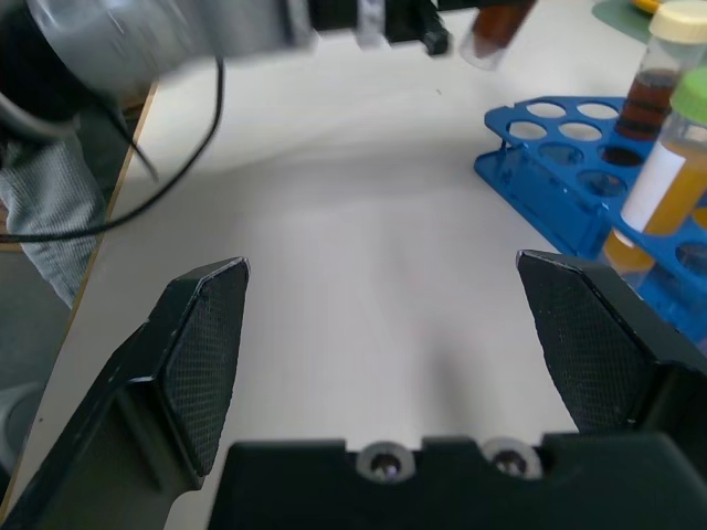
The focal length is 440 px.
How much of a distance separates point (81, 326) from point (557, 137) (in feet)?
1.03

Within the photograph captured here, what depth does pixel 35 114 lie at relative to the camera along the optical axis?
0.737ft

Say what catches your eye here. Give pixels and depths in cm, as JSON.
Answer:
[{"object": "rack", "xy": [574, 167], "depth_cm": 26.7}]

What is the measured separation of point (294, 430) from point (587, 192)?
0.20m

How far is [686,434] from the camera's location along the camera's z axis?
0.06 metres

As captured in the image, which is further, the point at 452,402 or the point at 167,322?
the point at 452,402

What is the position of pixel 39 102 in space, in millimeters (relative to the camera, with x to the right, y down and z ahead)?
(-157, -82, 219)

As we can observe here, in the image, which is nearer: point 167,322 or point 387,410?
point 167,322

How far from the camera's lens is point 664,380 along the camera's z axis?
0.06 m

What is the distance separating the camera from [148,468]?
0.06m

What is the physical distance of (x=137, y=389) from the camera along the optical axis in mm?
60

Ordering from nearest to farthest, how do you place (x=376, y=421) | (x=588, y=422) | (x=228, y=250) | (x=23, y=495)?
(x=23, y=495)
(x=588, y=422)
(x=376, y=421)
(x=228, y=250)

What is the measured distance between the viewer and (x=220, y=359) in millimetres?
82

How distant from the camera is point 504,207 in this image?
1.002ft

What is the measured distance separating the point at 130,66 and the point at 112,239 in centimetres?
12.5

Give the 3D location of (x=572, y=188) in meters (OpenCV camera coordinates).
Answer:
(0.131, -0.044, 0.254)

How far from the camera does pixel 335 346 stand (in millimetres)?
230

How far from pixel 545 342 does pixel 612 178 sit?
21.5 centimetres
